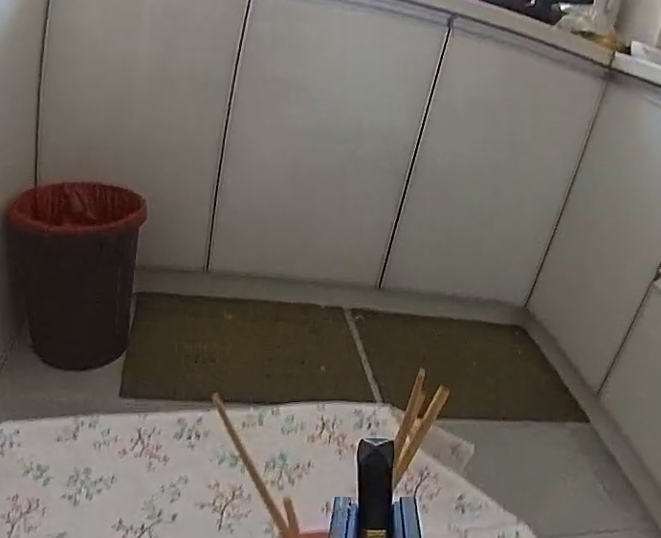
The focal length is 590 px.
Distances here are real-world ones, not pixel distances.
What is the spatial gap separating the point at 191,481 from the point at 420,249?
93.6 centimetres

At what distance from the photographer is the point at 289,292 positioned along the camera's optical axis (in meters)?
1.388

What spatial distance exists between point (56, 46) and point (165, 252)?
0.516 metres

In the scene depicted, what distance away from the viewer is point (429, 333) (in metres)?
1.421

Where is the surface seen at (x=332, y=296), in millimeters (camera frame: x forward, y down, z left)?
(1412, 65, -5)

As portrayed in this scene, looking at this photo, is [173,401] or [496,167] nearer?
[173,401]

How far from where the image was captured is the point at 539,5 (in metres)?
1.203

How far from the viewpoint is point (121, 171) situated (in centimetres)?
117.3

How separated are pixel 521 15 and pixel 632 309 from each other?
0.654 metres

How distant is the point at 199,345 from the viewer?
3.938 ft

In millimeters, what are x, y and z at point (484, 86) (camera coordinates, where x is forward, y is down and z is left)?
(1198, -400, -319)

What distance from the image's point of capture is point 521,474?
101.7 centimetres

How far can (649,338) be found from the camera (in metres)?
1.012

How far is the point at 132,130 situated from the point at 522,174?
85.7cm

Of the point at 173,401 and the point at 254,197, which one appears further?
the point at 254,197

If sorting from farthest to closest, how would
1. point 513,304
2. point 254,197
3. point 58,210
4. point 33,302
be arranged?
point 513,304 → point 254,197 → point 58,210 → point 33,302

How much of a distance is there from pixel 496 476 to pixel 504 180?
2.187ft

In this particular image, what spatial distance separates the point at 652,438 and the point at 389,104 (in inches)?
33.31

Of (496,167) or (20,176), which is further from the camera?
(496,167)

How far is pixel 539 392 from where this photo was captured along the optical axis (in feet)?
4.187

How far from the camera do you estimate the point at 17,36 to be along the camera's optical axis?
0.883 meters

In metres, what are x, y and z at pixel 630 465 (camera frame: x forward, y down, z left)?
(1.039, 0.384, -0.612)

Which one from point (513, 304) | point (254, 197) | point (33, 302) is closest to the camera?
point (33, 302)
